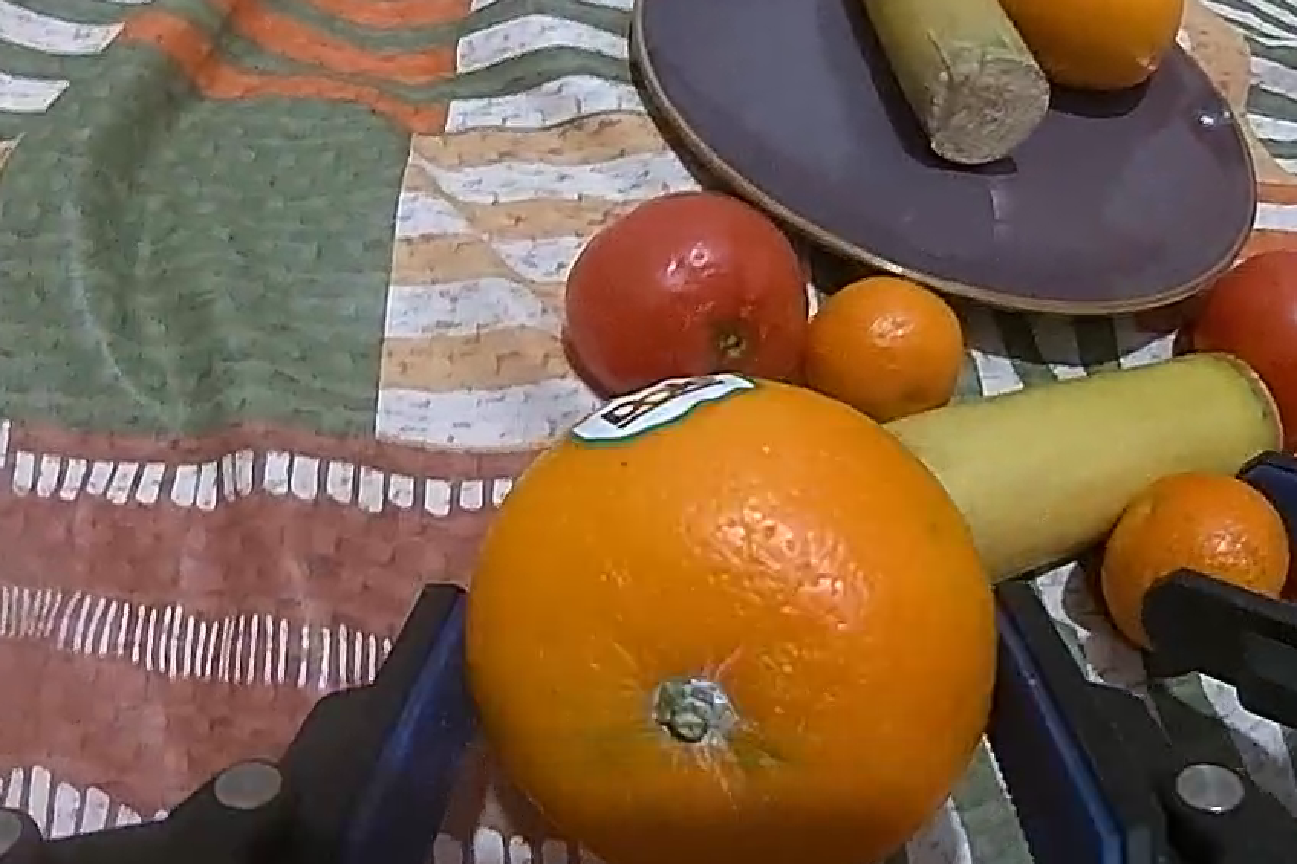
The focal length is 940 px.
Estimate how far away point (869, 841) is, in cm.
9.0
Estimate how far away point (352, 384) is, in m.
0.177
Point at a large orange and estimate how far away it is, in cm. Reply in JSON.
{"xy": [727, 604], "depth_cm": 8.7}
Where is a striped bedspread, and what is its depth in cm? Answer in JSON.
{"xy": [175, 129], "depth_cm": 20.0}
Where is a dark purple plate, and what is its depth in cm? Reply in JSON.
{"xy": [1126, 204], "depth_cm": 25.6}
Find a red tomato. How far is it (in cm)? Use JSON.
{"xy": [693, 288], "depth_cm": 16.6}
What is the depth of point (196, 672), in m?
0.142
